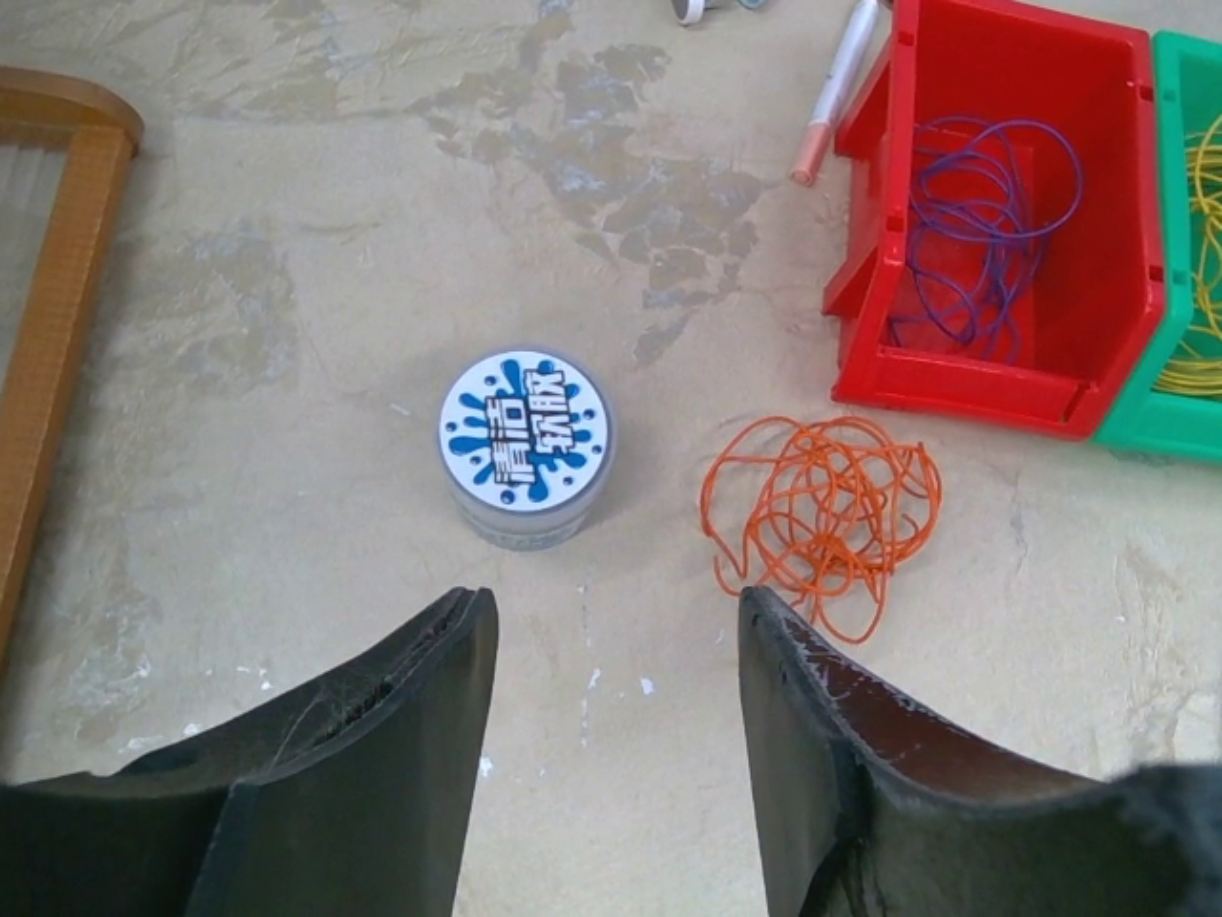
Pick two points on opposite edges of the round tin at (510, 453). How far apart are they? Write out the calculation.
Real size ~ 6.0 cm
Edge pixels: (447, 475), (612, 420)
Apparent size = sqrt((612 - 447)**2 + (475 - 420)**2) = 174 px
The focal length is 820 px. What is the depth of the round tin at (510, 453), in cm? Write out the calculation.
Distance from the camera = focal length * real size / apparent size = 820 * 6.0 / 174 = 28.3 cm
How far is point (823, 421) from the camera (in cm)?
38.1
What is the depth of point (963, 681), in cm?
36.1
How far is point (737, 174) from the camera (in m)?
0.406
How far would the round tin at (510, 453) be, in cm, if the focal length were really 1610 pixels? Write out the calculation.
Distance from the camera = focal length * real size / apparent size = 1610 * 6.0 / 174 = 55.5 cm
